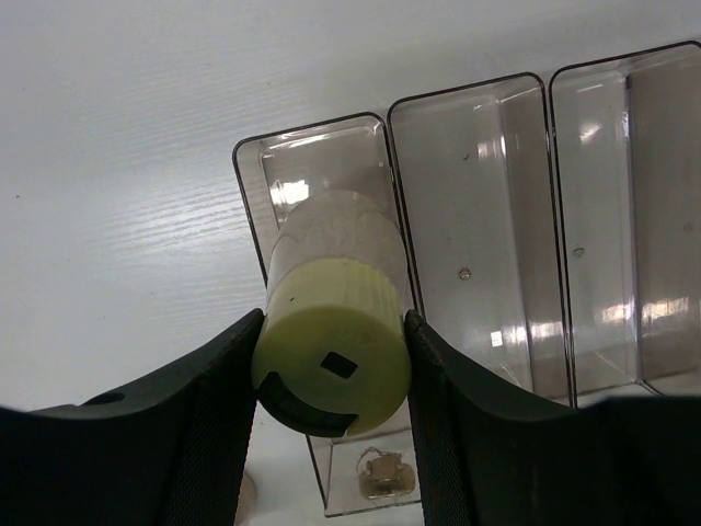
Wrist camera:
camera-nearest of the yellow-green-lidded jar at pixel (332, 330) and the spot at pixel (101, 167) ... The yellow-green-lidded jar at pixel (332, 330)
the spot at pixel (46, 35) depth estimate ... 256 mm
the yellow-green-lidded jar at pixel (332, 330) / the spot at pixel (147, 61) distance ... 233 mm
